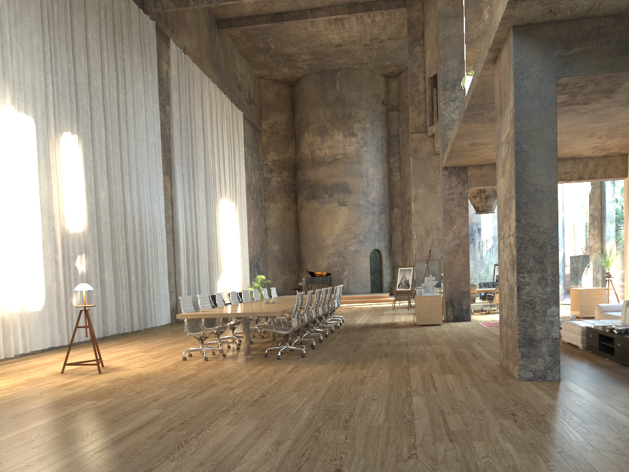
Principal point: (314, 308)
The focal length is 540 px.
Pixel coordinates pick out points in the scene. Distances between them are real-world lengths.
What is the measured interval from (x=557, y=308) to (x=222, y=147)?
1761 cm

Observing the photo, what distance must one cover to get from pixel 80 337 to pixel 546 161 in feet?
31.4

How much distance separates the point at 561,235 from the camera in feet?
92.0

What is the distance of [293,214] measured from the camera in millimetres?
29095

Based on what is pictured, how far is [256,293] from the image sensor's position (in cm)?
1318

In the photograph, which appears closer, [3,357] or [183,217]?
[3,357]

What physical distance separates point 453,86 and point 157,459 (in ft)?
40.5

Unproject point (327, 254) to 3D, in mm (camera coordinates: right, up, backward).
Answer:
(674, 2803, -27569)

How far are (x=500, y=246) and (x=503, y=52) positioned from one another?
88.8 inches

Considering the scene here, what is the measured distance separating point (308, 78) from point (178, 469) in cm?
2713

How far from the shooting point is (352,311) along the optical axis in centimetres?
1902

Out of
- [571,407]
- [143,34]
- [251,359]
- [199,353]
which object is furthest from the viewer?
[143,34]

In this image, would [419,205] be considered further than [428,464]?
Yes

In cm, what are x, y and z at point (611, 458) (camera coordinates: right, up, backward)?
(190, -96, -346)

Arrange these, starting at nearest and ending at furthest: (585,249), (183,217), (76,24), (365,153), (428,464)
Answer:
(428,464) → (76,24) → (183,217) → (365,153) → (585,249)

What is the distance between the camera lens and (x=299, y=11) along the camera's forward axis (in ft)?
68.3

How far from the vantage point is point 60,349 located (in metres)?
10.9

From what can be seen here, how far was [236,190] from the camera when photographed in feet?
74.0

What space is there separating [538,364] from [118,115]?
1165 cm

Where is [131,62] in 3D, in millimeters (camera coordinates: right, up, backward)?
(-4732, 6363, -13932)

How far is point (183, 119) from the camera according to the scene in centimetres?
1716

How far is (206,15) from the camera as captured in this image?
20.1 m

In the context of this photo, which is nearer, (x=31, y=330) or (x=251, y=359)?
(x=251, y=359)
